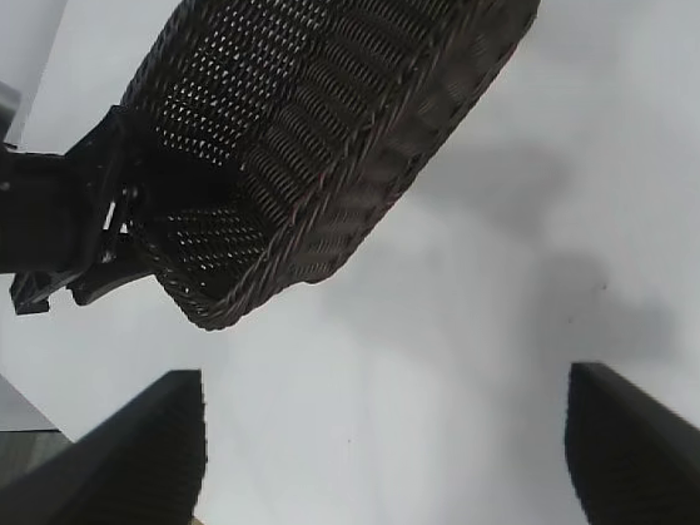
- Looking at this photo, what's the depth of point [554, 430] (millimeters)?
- Point [554, 430] sits about 318 mm away.
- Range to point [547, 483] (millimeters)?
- Point [547, 483] sits about 314 mm away.
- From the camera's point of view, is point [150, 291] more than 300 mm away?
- Yep
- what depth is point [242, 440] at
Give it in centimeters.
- Close to 42.8 cm.
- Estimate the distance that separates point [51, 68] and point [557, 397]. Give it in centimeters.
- I'd say 62.1 cm.
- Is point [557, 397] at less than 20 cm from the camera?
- Nope
